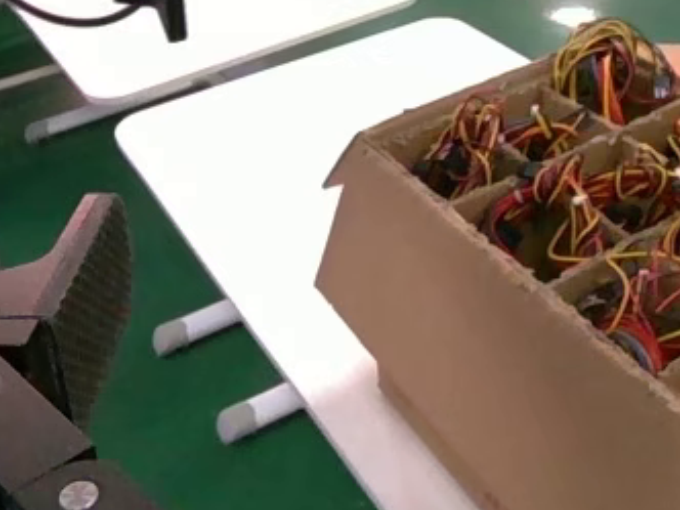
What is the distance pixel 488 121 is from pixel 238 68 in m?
0.749

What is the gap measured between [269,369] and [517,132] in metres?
1.041

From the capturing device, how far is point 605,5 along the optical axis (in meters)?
2.780

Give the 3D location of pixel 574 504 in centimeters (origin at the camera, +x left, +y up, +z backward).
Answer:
(-13.0, -13.8, -50.7)

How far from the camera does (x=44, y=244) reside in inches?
76.79

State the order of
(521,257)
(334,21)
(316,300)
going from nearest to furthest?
(521,257)
(316,300)
(334,21)

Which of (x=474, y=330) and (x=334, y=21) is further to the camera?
(x=334, y=21)

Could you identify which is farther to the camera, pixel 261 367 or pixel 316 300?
pixel 261 367

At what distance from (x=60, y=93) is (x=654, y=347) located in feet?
7.290

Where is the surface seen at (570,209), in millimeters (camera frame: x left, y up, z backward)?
(-152, 30, -585)

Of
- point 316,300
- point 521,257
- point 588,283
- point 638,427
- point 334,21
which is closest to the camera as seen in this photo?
point 638,427

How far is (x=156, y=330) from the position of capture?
5.446ft

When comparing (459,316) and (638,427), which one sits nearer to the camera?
(638,427)

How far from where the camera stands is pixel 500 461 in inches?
21.74

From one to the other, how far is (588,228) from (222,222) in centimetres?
52.9

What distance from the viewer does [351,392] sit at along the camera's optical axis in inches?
32.14

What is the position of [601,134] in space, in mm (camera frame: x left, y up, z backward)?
(-195, 91, -660)

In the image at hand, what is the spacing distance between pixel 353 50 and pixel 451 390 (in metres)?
0.848

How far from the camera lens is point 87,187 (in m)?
2.104

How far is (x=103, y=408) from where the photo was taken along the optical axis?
5.219 ft

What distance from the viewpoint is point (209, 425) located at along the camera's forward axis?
60.91 inches

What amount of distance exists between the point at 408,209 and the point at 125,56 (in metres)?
0.845

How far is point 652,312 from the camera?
0.514 m
